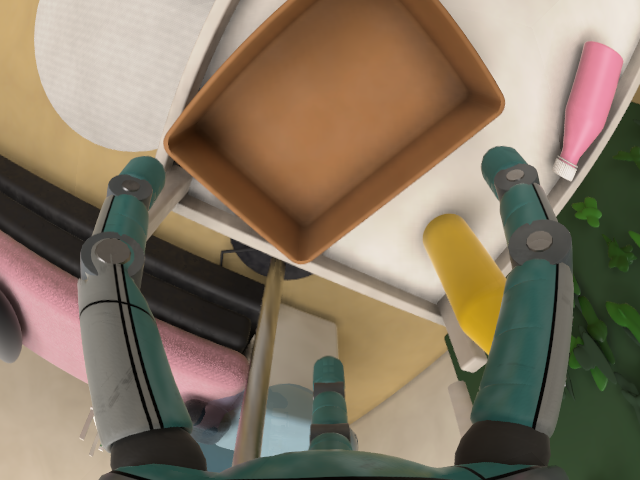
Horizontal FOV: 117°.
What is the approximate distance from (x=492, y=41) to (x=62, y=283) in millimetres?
1284

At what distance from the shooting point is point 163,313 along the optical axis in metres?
1.01

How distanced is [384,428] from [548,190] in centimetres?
202.4

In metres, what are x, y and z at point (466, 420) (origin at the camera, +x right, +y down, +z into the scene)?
(0.181, 0.223, 0.314)

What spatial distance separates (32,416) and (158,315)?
5.567ft

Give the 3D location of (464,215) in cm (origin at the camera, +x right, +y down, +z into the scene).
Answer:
(18.7, -3.2, 37.6)

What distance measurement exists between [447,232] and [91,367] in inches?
13.85

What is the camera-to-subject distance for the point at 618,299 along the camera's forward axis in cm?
72.6

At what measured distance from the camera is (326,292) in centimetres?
144.0

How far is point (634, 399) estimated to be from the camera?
0.50 meters

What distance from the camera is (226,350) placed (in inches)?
40.79

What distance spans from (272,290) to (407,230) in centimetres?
62.8

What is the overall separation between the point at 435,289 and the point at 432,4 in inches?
14.70

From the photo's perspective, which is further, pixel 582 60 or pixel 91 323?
pixel 582 60

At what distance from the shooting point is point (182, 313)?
1.04 metres

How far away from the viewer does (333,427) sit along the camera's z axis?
0.12m

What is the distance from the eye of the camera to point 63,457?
3.962 feet

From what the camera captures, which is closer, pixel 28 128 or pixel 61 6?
pixel 61 6

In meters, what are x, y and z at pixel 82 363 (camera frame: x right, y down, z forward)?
(-0.973, 0.506, 0.959)

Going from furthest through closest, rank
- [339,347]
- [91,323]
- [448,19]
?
[339,347] → [448,19] → [91,323]

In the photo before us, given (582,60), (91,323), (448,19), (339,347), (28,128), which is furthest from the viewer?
(339,347)

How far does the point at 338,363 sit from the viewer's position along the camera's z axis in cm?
17.3
